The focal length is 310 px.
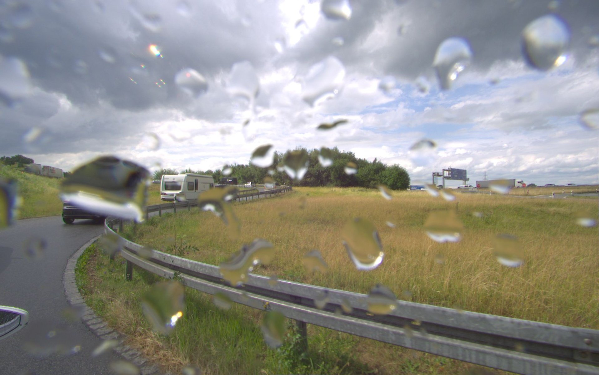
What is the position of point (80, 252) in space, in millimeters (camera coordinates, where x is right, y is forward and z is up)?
(-5589, 7797, -1433)

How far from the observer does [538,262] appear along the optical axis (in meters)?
7.03

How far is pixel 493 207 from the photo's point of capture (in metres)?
24.7

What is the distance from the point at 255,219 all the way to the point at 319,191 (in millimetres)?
44011

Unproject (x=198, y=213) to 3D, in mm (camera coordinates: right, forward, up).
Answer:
(-6249, 18831, -1207)

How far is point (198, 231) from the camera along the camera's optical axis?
36.7ft

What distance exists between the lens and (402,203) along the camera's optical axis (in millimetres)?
29318

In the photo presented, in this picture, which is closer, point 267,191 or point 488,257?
point 488,257

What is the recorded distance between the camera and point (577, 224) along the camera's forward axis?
18391 millimetres

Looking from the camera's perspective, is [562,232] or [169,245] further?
[562,232]

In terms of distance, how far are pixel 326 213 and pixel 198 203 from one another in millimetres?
9382

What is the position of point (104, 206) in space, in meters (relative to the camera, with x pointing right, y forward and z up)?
(-8.85, 13.88, -0.56)

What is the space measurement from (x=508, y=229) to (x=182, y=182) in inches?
906

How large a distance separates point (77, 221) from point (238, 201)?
16.6 meters

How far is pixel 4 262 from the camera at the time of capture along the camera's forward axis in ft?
21.6

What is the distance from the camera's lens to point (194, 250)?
859 centimetres

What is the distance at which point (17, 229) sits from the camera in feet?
36.8

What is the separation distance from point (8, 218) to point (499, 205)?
33.3 meters

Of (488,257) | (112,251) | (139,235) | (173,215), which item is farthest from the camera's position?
(173,215)

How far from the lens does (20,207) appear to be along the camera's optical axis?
18542 millimetres

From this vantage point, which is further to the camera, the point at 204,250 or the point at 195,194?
the point at 195,194

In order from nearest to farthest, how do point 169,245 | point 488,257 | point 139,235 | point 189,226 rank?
point 488,257 < point 169,245 < point 139,235 < point 189,226

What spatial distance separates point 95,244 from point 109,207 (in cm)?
630
